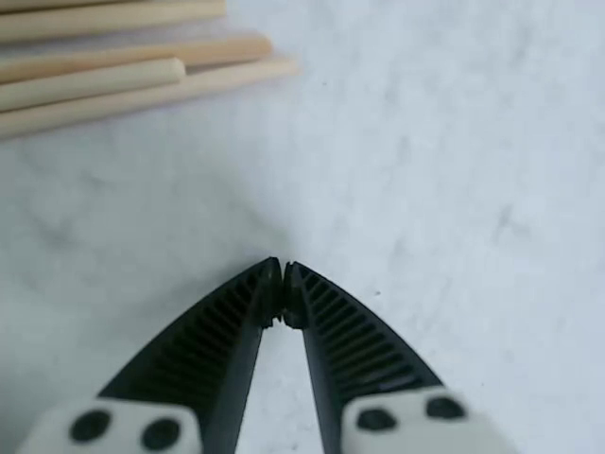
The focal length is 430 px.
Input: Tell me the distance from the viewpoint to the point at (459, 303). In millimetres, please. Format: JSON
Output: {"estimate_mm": 174}
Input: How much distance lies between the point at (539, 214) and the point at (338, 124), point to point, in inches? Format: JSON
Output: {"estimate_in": 4}
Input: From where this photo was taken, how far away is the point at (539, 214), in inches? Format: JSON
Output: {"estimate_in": 7}
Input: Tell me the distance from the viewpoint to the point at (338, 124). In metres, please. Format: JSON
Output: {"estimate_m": 0.15}
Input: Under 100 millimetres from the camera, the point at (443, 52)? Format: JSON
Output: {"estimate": false}
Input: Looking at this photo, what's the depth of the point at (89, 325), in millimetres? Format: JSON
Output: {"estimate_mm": 132}
